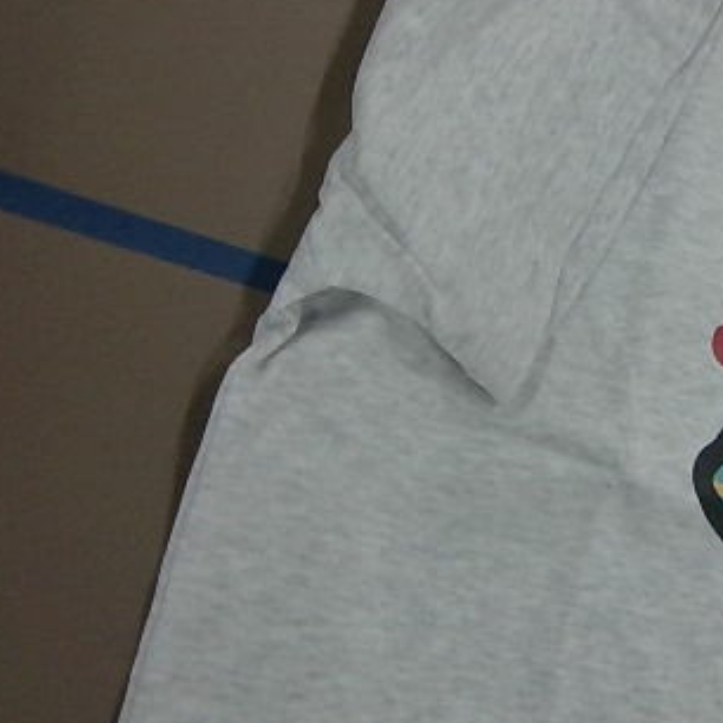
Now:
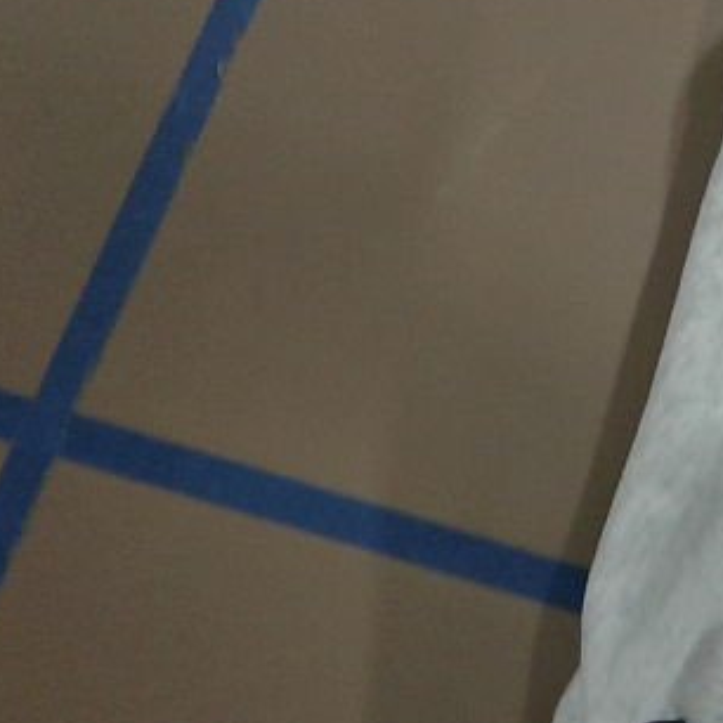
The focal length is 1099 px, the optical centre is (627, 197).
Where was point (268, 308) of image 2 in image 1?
[54, 54]
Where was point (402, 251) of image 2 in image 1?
[176, 18]
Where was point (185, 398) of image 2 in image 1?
out of view
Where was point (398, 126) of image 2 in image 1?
out of view
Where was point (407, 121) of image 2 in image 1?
out of view
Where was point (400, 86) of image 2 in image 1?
out of view
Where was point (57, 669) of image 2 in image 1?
out of view
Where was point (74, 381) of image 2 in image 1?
out of view
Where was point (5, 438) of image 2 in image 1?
out of view
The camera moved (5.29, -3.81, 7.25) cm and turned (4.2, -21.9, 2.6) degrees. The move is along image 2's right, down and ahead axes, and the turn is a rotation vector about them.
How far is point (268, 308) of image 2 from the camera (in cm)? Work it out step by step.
In image 1: (54, 54)
Lens distortion: small
With the camera's turn undone = (54, 54) rotated by (-4.2, 21.9, -2.6) degrees = (517, 161)
Shift in x = 517 − 268 = 249 px
Pixels from centre = 517 − 627 = -110 px
Depth = (focal length × move right − pixels from centre × move ahead) ÷ shift = (1099 × 5.29 − (-110) × 7.25) ÷ 249 = (5813.71 − (-797.5)) ÷ 249 = 6611.21 ÷ 249 = 26.6 cm
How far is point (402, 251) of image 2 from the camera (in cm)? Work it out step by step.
In image 1: (176, 18)
Lens distortion: small
With the camera's turn undone = (176, 18) rotated by (-4.2, 21.9, -2.6) degrees = (616, 121)
Shift in x = 616 − 402 = 214 px
Pixels from centre = 616 − 627 = -11 px
Depth = (focal length × move right − pixels from centre × move ahead) ÷ shift = (1099 × 5.29 − (-11) × 7.25) ÷ 214 = (5813.71 − (-79.75)) ÷ 214 = 5893.46 ÷ 214 = 27.5 cm
